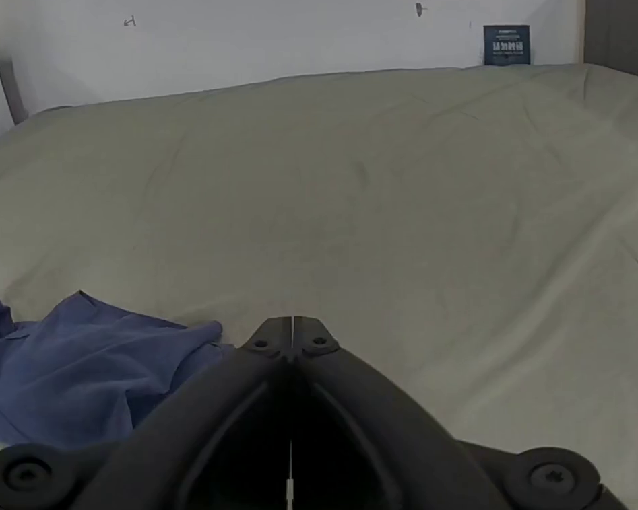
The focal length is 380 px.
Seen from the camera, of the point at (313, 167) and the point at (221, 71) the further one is the point at (221, 71).
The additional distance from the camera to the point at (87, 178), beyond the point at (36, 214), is 88 millimetres.
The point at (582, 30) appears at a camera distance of 936 millimetres.
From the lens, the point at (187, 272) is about 396 millimetres away.
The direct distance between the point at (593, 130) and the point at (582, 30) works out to 769 millimetres.
